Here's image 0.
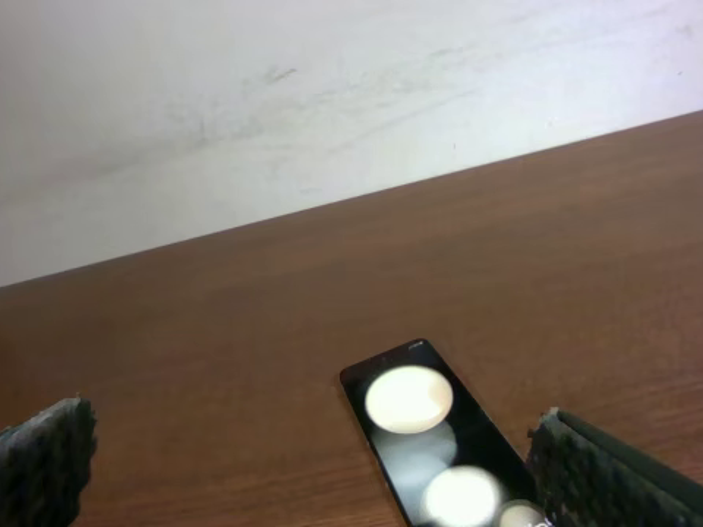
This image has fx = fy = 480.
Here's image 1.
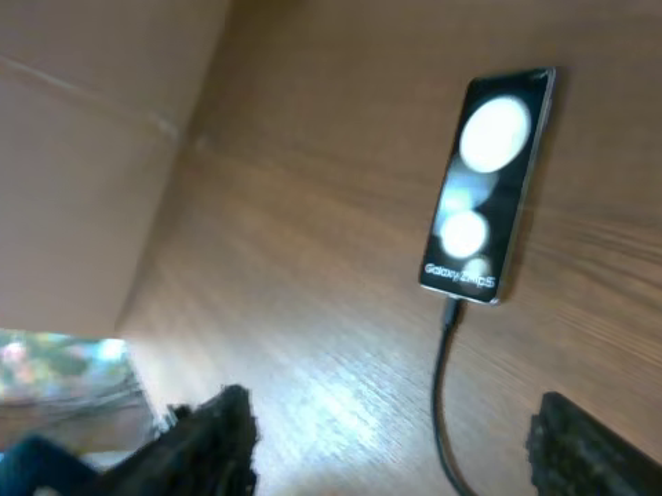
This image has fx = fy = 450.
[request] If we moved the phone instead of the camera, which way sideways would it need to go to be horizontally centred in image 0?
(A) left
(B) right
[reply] A
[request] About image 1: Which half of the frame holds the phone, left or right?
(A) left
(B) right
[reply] B
